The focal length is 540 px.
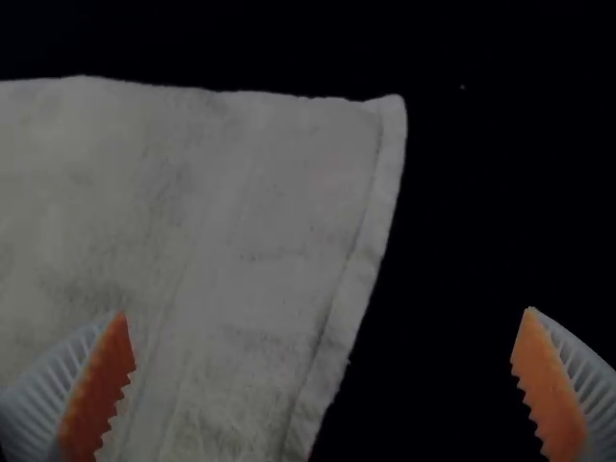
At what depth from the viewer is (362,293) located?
0.719 ft

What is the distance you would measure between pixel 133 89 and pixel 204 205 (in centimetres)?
8.9

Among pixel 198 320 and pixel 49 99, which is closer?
pixel 198 320

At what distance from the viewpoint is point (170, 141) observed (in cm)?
26.3

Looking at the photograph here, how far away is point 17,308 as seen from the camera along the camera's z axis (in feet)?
0.764

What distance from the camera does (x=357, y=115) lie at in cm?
26.7

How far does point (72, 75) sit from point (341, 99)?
19.4 cm

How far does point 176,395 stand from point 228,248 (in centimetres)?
7.0

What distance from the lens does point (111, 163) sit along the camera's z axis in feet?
0.863

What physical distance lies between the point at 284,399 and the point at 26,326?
5.42 inches

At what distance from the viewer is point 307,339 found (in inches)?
8.40

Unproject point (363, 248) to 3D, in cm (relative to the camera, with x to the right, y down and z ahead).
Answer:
(2.1, 0.3, 23.0)

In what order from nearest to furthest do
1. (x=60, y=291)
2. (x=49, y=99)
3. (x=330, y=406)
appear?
(x=330, y=406), (x=60, y=291), (x=49, y=99)

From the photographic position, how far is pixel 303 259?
0.231 m

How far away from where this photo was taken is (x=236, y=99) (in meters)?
0.278

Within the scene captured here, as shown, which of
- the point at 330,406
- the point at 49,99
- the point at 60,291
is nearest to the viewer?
the point at 330,406

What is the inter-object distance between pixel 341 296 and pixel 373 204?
0.047m

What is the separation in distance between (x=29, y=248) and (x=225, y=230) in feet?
0.376

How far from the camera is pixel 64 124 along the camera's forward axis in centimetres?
28.5

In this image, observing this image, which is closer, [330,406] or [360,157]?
[330,406]

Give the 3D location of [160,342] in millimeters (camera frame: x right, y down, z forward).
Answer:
(-67, 44, 221)

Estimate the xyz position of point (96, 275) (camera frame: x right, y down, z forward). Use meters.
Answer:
(-0.106, 0.017, 0.239)

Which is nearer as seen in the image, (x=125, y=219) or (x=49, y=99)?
(x=125, y=219)
